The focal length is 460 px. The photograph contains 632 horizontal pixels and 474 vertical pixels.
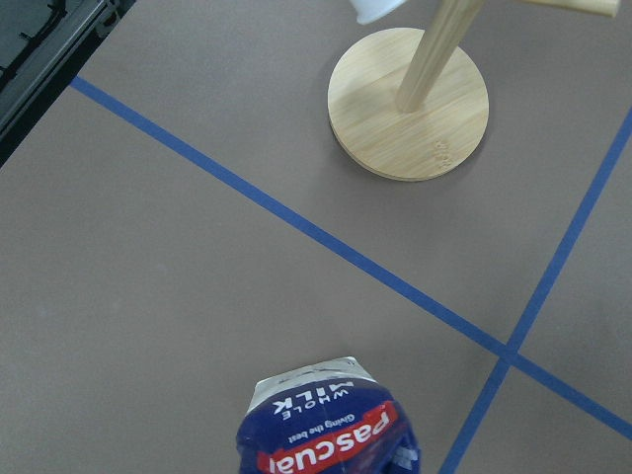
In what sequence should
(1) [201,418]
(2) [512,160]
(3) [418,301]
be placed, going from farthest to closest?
(2) [512,160] → (3) [418,301] → (1) [201,418]

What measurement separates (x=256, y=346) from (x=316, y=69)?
222 millimetres

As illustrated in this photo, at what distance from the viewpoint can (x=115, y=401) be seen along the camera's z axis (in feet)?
1.048

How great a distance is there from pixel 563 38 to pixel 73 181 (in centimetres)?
41.4

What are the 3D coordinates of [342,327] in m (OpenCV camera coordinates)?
(0.019, 0.064, 0.336)

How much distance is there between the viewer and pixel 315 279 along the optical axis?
34.1 centimetres

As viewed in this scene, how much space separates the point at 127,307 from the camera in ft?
1.085

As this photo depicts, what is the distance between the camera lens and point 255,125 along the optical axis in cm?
35.9

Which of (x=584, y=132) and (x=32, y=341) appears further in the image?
(x=584, y=132)

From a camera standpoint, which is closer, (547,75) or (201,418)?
(201,418)

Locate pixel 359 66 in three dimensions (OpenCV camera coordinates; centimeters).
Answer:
(3.4, -13.5, 35.9)

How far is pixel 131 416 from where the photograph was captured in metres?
0.318

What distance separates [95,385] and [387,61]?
0.323 m

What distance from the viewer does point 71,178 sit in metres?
0.345

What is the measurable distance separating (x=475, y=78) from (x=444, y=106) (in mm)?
35

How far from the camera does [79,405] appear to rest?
318mm

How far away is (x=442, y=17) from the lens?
0.251 m

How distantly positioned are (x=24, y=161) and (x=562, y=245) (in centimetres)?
41.6

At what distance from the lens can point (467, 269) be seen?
1.142 feet

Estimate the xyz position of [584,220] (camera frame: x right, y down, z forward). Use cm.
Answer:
(21.0, -1.5, 35.9)

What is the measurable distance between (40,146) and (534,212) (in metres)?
0.383

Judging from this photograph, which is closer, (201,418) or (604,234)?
(201,418)

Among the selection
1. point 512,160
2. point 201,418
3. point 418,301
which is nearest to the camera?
point 201,418
